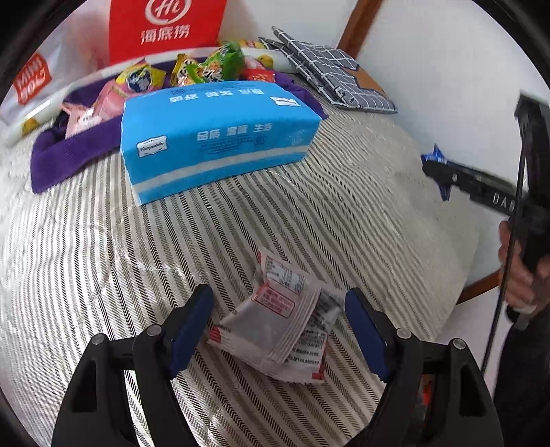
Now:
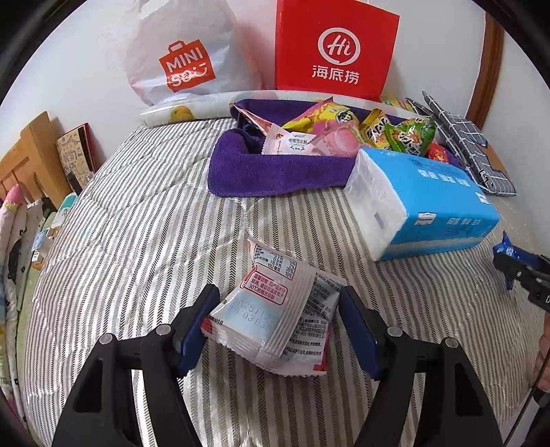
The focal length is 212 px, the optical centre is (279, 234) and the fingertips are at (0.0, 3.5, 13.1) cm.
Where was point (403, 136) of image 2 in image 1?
[206, 70]
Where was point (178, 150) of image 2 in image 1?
[24, 160]
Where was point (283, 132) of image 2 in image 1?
[83, 113]
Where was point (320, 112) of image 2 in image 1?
[116, 80]
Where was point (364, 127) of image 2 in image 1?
[174, 76]
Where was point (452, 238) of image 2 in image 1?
[235, 154]
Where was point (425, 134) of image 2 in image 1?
[223, 60]
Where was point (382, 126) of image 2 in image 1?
[186, 68]
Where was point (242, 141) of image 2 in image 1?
[50, 137]
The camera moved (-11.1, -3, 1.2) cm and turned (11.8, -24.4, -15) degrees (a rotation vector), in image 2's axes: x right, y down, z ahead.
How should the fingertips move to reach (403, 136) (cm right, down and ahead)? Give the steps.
Match in image 1: (206, 70)
Lens distortion: too large to triangulate
Depth by eye ≈ 21.8 cm
Right of the camera ≈ 16.0 cm
Down from the camera ≈ -12.6 cm
From the fingertips = (right, down, depth) − fingertips = (16.0, -12.6, 21.8) − (0.0, 3.5, 13.1) = (16.0, -16.1, 8.7) cm
Between the fingers? no
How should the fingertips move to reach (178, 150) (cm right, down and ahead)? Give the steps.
Match in image 1: (24, 160)
Lens distortion: too large to triangulate
Depth by eye ≈ 25.6 cm
Right of the camera ≈ -14.2 cm
Down from the camera ≈ -11.8 cm
From the fingertips = (right, down, depth) − fingertips = (-14.2, -11.8, 25.6) − (0.0, 3.5, 13.1) = (-14.2, -15.3, 12.5) cm
Between the fingers? no
